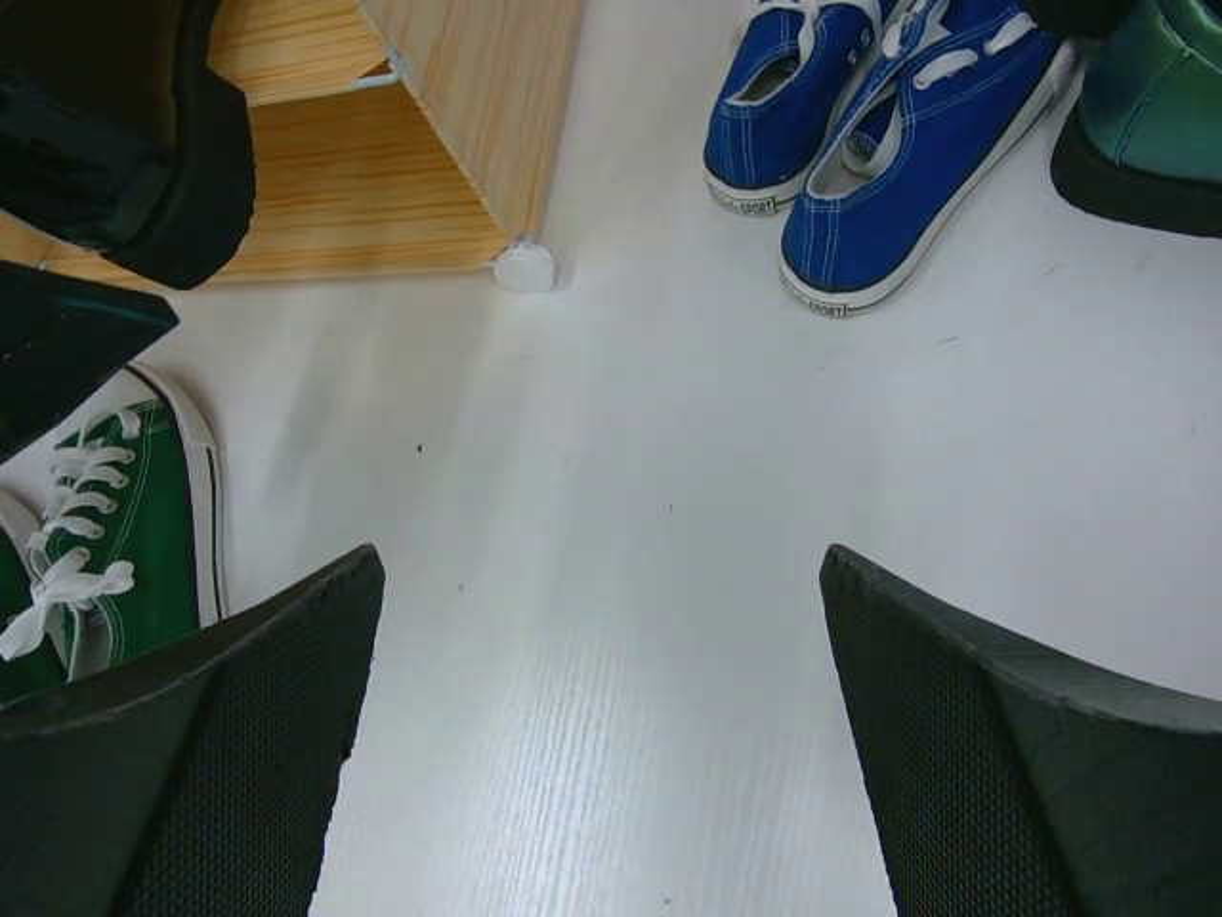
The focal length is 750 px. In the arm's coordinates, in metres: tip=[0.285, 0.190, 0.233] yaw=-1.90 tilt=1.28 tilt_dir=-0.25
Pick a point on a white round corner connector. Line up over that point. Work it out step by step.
White round corner connector: pixel (524, 268)
Spot straight below the gripper: (732, 683)
Offset right in the image ≈ -0.100 m
Offset up in the image ≈ 0.233 m
Image right, in the arm's axes = (cos(yaw), sin(yaw)) = (cos(-1.90), sin(-1.90)) = (-0.323, -0.946)
Image up, in the arm's axes = (-sin(yaw), cos(yaw)) = (0.946, -0.323)
Move = offset right × image right + offset up × image up = -0.100 × (-0.323, -0.946) + 0.233 × (0.946, -0.323) = (0.253, 0.019) m
Target = tip + move = (0.285, 0.190) + (0.253, 0.019) = (0.538, 0.209) m
Length of the move = √(0.253² + 0.019²) = 0.254 m
Already lined up (within 0.02 m)? 0.254 ≥ 0.02, so no
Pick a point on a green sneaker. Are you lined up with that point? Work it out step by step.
Green sneaker: pixel (125, 549)
Spot straight below the gripper: (732, 683)
Offset right in the image ≈ -0.316 m
Offset up in the image ≈ 0.076 m
Image right, in the arm's axes = (cos(yaw), sin(yaw)) = (cos(-1.90), sin(-1.90)) = (-0.323, -0.946)
Image up, in the arm's axes = (-sin(yaw), cos(yaw)) = (0.946, -0.323)
Move = offset right × image right + offset up × image up = -0.316 × (-0.323, -0.946) + 0.076 × (0.946, -0.323) = (0.174, 0.274) m
Target = tip + move = (0.285, 0.190) + (0.174, 0.274) = (0.459, 0.464) m
Length of the move = √(0.174² + 0.274²) = 0.325 m
Lined up (within 0.02 m)? 0.325 ≥ 0.02, so no
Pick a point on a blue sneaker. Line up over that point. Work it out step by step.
Blue sneaker: pixel (965, 75)
Spot straight below the gripper: (732, 683)
Offset right in the image ≈ 0.145 m
Offset up in the image ≈ 0.281 m
Image right, in the arm's axes = (cos(yaw), sin(yaw)) = (cos(-1.90), sin(-1.90)) = (-0.323, -0.946)
Image up, in the arm's axes = (-sin(yaw), cos(yaw)) = (0.946, -0.323)
Move = offset right × image right + offset up × image up = 0.145 × (-0.323, -0.946) + 0.281 × (0.946, -0.323) = (0.219, -0.228) m
Target = tip + move = (0.285, 0.190) + (0.219, -0.228) = (0.504, -0.038) m
Length of the move = √(0.219² + (-0.228)²) = 0.316 m
Already lined up (within 0.02 m)? 0.316 ≥ 0.02, so no
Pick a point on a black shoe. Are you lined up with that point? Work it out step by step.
Black shoe: pixel (125, 138)
Spot straight below the gripper: (732, 683)
Offset right in the image ≈ -0.194 m
Offset up in the image ≈ 0.188 m
Image right, in the arm's axes = (cos(yaw), sin(yaw)) = (cos(-1.90), sin(-1.90)) = (-0.323, -0.946)
Image up, in the arm's axes = (-sin(yaw), cos(yaw)) = (0.946, -0.323)
Move = offset right × image right + offset up × image up = -0.194 × (-0.323, -0.946) + 0.188 × (0.946, -0.323) = (0.241, 0.123) m
Target = tip + move = (0.285, 0.190) + (0.241, 0.123) = (0.526, 0.313) m
Length of the move = √(0.241² + 0.123²) = 0.271 m
Lined up (within 0.02 m)? 0.271 ≥ 0.02, so no
